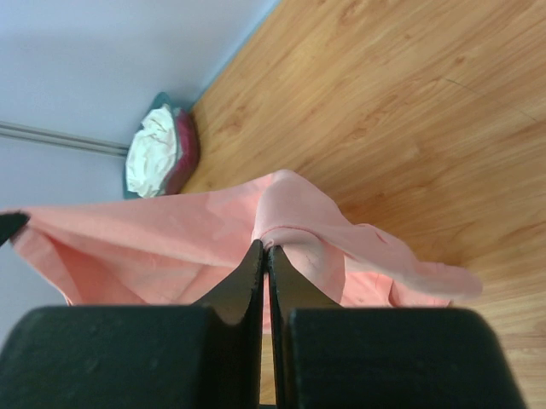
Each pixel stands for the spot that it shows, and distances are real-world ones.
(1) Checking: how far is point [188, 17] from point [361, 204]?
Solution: I'd say 521 mm.
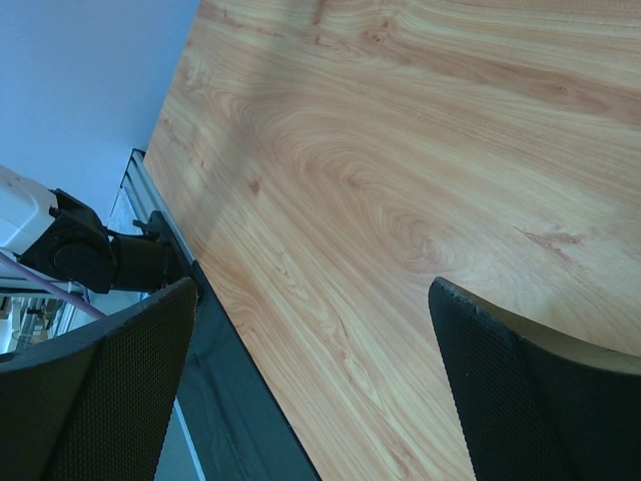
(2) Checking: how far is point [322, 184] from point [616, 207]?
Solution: I'd say 187 mm.
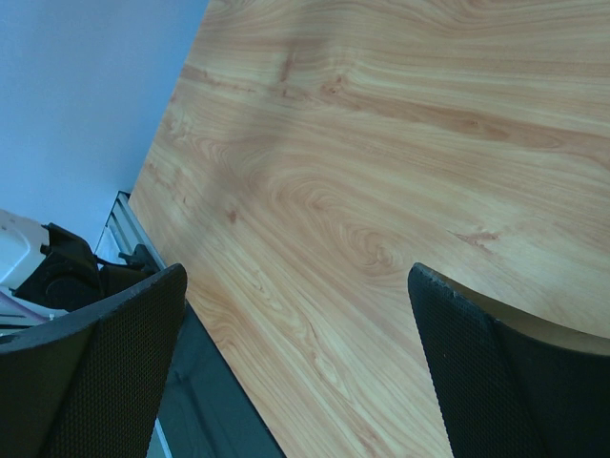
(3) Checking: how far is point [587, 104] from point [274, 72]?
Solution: I'd say 306 mm.
